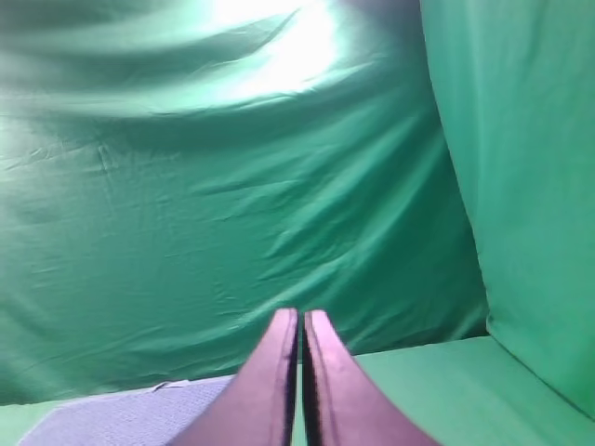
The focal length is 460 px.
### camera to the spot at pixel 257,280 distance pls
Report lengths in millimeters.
roughly 766 millimeters

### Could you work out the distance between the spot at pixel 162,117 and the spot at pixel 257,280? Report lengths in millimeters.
roughly 305 millimeters

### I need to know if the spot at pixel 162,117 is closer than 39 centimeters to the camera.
no

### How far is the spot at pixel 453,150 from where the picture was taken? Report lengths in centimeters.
roughly 67.9 centimeters

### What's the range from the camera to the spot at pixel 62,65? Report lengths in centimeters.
roughly 73.6 centimeters

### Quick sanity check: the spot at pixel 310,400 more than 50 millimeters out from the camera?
yes

